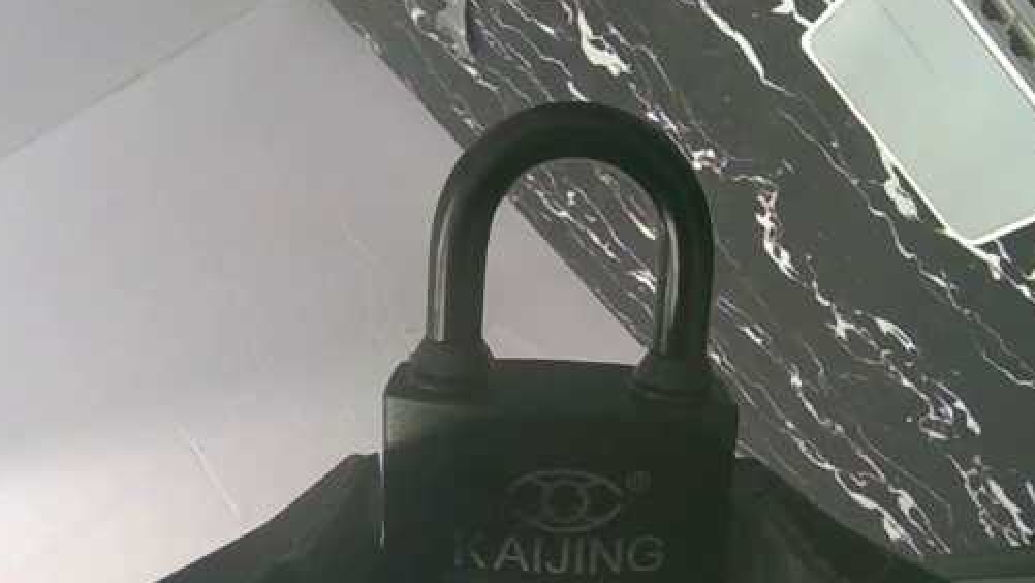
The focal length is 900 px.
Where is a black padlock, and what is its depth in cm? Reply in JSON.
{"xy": [554, 459], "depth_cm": 12.9}
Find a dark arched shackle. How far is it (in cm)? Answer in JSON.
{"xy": [548, 133], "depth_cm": 12.3}
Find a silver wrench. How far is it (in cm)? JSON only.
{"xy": [451, 13], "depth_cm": 59.3}
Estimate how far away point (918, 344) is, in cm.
44.3
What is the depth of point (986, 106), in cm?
29.2
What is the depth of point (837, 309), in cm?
47.6
